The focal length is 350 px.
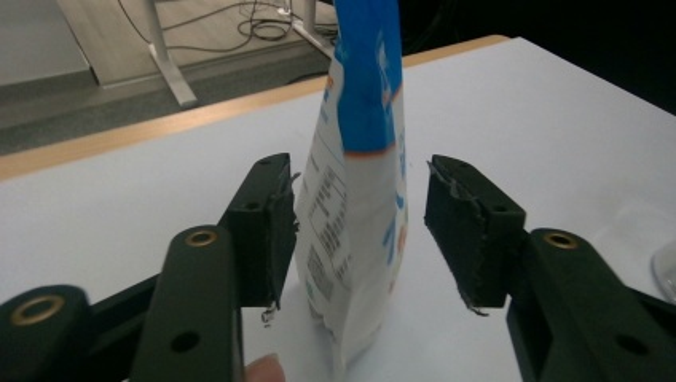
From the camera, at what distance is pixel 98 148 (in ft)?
0.973

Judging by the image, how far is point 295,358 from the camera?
187mm

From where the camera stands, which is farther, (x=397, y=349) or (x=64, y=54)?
(x=64, y=54)

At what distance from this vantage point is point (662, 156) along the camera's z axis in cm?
35.8

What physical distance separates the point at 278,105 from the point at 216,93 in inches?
48.02

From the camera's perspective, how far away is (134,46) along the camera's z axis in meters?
1.570

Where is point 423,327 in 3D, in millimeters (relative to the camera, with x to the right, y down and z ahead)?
(51, 82, 207)

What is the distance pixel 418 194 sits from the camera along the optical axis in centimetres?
28.0

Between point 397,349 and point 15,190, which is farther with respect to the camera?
point 15,190

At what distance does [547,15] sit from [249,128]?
4.004ft

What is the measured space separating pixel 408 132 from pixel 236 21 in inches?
74.69

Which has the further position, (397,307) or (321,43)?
(321,43)

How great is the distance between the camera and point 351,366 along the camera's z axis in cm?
18.8

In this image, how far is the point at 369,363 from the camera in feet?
0.622

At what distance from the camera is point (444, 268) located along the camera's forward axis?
0.778 ft

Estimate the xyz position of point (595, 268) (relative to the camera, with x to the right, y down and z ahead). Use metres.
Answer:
(0.050, 0.015, 0.066)

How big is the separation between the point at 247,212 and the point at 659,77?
3.747ft
